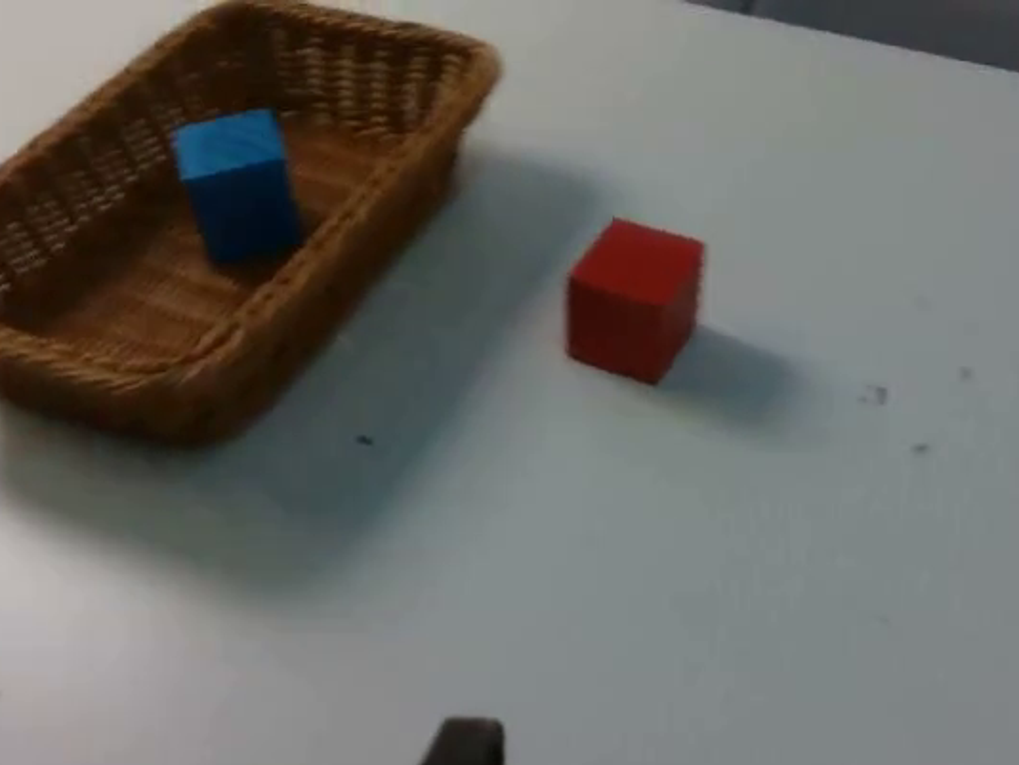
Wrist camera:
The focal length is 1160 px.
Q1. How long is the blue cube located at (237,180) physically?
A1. It measures roughly 7.3 centimetres.

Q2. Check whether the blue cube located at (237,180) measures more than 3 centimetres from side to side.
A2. Yes.

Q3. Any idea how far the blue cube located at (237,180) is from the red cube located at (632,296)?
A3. They're about 21.2 centimetres apart.

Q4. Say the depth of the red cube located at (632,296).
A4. Somewhere near 52.0 centimetres.

